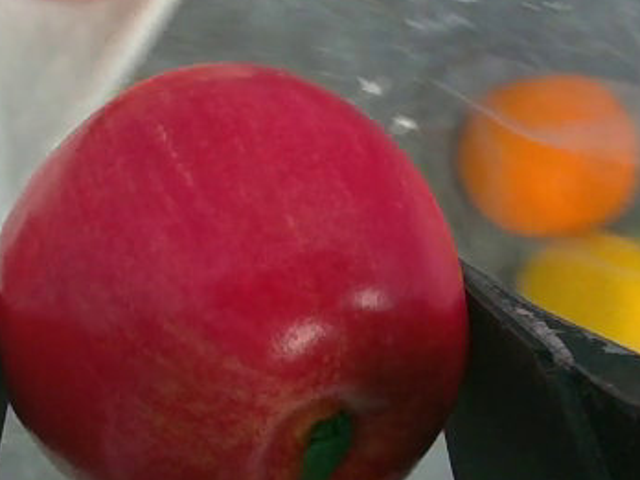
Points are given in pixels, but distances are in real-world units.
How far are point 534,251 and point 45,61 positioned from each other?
24.0cm

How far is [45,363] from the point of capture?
0.316 feet

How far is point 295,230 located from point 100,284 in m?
0.027

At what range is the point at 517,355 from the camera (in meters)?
0.105

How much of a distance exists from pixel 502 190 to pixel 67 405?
26.8 cm

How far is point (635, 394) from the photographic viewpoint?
0.084m

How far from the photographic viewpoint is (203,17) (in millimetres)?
314

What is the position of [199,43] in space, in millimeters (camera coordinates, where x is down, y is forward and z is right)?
(-88, 314, -54)

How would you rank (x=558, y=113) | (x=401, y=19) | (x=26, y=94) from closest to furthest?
(x=26, y=94) → (x=558, y=113) → (x=401, y=19)

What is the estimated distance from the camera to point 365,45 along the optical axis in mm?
350

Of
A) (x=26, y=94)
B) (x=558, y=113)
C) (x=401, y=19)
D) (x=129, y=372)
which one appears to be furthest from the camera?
(x=401, y=19)

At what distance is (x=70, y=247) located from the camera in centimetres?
9.6

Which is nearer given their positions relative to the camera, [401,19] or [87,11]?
[87,11]

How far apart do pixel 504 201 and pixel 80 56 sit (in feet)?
0.652

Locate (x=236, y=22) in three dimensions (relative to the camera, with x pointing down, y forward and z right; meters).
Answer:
(-0.100, 0.321, -0.038)

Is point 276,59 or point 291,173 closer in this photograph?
point 291,173

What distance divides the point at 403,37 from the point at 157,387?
30.1cm

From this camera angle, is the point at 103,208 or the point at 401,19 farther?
the point at 401,19

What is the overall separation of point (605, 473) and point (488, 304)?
39mm

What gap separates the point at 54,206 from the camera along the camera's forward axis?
3.99 inches

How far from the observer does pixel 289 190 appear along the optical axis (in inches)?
3.88

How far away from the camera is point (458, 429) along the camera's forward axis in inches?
5.21

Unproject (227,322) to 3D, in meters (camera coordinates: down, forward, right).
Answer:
(0.010, 0.090, -0.012)
